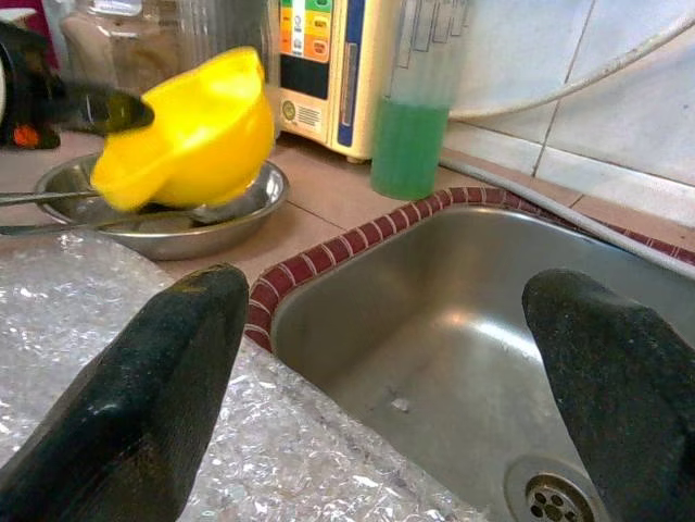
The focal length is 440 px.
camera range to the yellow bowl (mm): 254
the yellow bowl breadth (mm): 118
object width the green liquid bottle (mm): 56
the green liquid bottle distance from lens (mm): 366
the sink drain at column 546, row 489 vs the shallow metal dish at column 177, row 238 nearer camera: shallow metal dish
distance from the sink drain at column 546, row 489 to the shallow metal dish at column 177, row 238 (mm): 332
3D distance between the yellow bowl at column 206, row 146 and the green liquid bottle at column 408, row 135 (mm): 177
